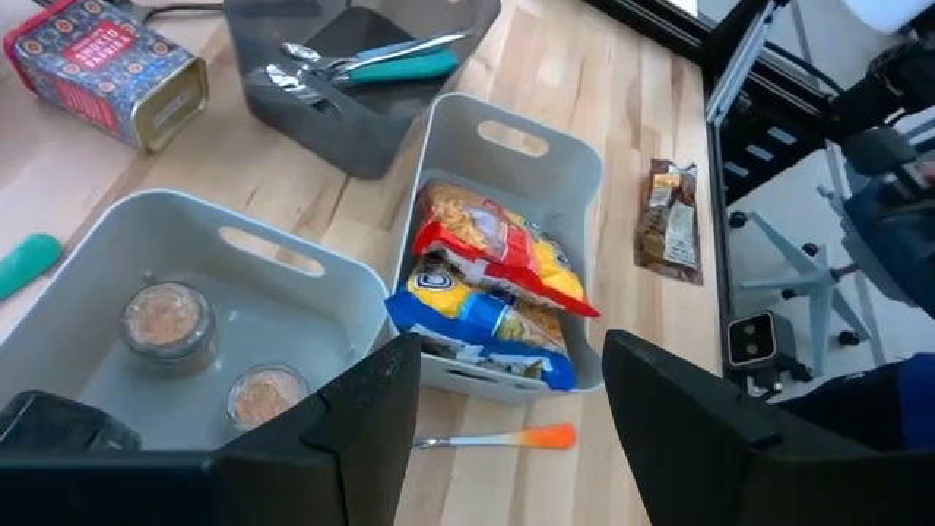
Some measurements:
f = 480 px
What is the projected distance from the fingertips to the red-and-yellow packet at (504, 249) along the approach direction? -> 0.160 m
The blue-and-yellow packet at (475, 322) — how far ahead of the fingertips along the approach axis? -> 0.123 m
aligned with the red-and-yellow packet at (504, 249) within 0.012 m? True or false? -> False
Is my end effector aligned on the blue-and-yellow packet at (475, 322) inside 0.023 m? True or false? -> False
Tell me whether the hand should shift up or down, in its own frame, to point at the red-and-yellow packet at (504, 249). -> Down
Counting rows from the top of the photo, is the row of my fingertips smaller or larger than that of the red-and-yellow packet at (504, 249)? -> Larger
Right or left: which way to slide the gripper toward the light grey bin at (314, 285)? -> Left
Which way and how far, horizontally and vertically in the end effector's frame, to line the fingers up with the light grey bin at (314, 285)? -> 0.102 m left and 0.049 m down
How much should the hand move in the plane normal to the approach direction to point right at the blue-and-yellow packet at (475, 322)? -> 0.009 m left and 0.054 m down
